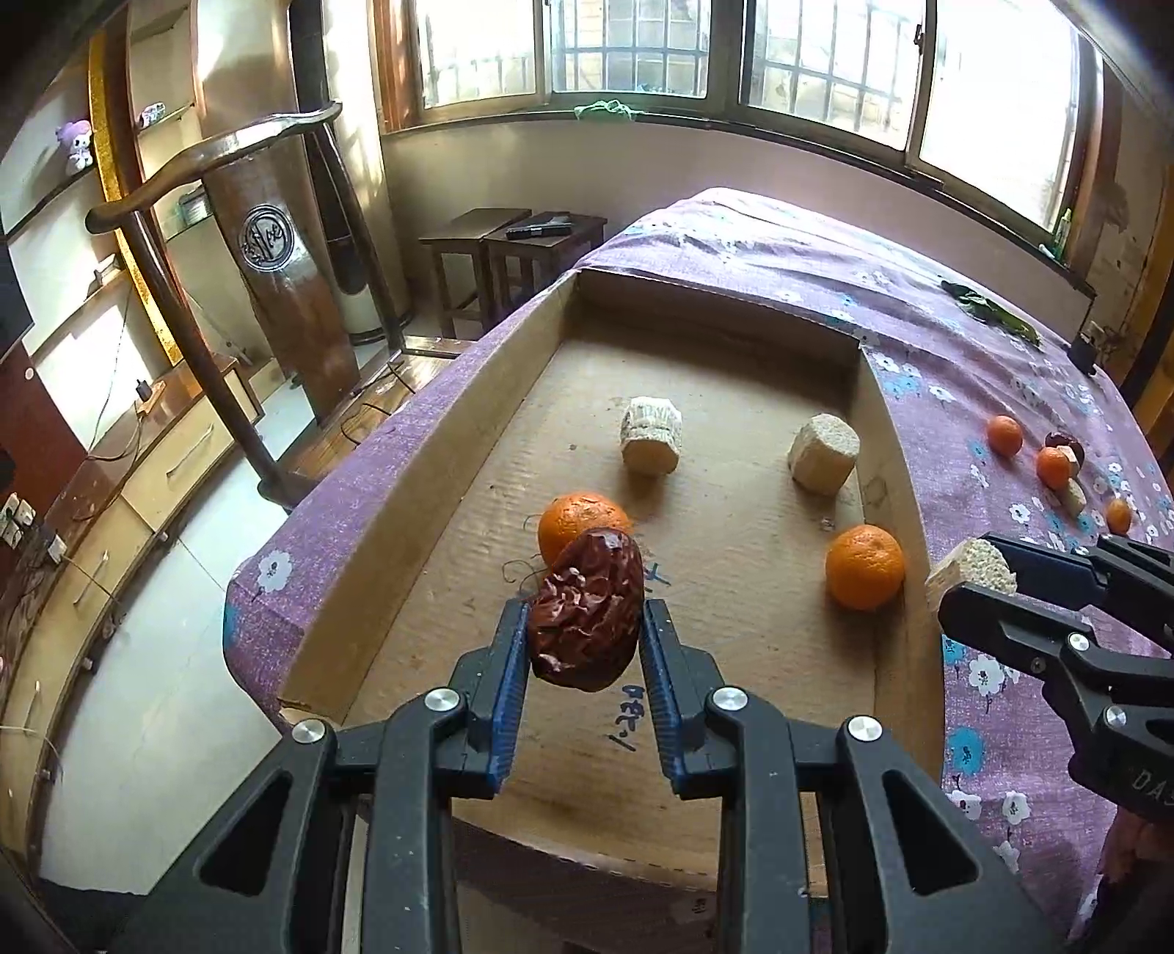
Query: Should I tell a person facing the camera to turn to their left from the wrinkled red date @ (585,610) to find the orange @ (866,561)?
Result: yes
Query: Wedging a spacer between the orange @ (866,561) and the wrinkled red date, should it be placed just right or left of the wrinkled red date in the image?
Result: right
